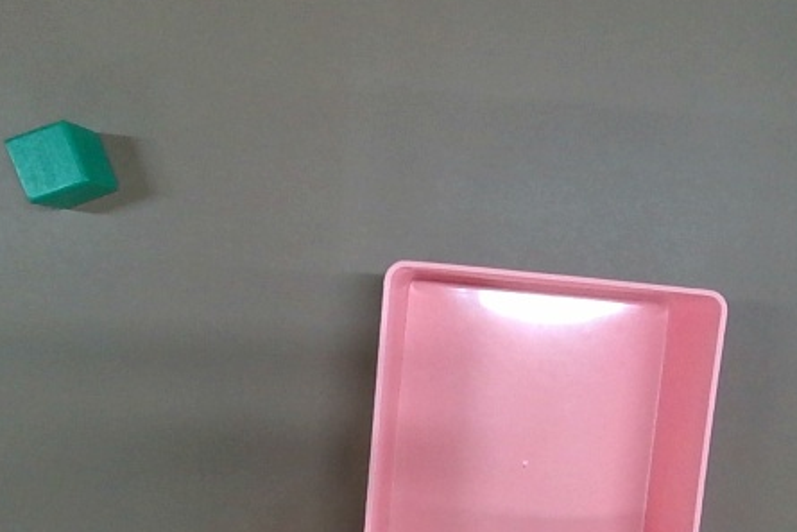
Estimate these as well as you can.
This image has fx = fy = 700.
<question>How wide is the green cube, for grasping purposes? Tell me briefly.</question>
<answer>That'd be about 6.4 cm.</answer>
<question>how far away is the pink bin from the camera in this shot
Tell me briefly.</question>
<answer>58.2 cm, roughly.</answer>
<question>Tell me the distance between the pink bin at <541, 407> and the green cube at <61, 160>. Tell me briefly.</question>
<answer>Looks like 41.7 cm.</answer>
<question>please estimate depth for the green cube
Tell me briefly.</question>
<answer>Close to 51.2 cm.</answer>
